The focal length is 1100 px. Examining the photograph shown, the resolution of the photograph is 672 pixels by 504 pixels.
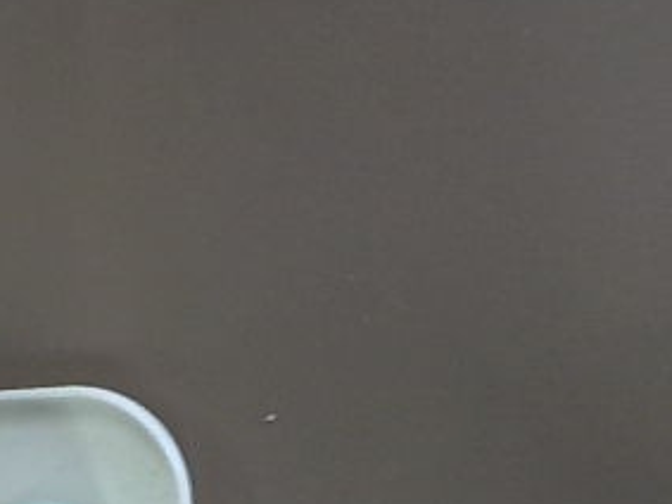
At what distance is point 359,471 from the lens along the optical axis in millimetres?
319

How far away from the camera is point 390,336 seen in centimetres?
31.5

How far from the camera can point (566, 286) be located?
30.5 centimetres

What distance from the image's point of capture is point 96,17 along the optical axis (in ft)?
1.069

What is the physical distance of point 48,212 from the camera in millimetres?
333

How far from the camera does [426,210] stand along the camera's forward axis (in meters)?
0.311

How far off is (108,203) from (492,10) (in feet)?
0.413

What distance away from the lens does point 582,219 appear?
0.995 feet

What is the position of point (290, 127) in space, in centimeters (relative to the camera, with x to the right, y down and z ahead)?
(-1.3, -3.6, 31.7)

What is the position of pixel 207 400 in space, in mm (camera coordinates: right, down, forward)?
(-38, 44, 327)

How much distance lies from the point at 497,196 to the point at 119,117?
0.114m

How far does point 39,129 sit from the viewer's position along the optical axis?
33.2 centimetres

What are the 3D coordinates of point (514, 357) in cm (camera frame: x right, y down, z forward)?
(4.9, 2.9, 30.9)

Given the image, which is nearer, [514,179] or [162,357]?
[514,179]

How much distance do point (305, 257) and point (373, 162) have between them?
34 mm

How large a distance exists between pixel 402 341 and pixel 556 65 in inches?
3.44

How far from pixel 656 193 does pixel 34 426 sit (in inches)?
7.68

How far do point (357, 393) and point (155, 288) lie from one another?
0.068 m

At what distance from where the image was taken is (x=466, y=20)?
1.003ft

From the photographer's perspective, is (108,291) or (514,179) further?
(108,291)
